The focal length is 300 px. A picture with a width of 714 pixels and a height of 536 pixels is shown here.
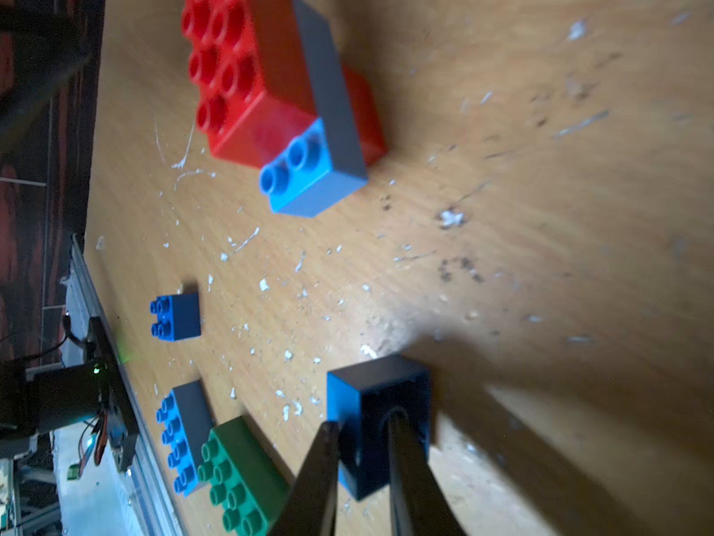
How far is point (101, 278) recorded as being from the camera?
427 millimetres

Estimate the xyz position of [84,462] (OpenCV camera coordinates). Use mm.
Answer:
(-322, 214, 354)

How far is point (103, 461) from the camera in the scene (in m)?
0.419

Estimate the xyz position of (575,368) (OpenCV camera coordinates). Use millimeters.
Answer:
(60, 26, 82)

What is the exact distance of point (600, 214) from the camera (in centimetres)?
7.8

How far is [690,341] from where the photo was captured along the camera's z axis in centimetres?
6.8

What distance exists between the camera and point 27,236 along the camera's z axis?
0.504 meters

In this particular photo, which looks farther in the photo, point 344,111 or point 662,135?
point 344,111

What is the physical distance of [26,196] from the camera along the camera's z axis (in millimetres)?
474

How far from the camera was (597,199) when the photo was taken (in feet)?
0.257

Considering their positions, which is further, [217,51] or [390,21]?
[390,21]

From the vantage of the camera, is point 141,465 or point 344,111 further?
point 141,465

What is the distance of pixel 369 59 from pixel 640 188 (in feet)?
0.335

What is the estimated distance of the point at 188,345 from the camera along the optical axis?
0.807ft

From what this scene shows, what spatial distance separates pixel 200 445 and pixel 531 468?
0.209 metres

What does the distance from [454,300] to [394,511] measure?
0.061 metres

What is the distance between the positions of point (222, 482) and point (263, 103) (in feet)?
0.625

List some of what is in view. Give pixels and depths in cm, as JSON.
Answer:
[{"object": "small dark-blue square brick", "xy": [377, 387], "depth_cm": 9.3}]
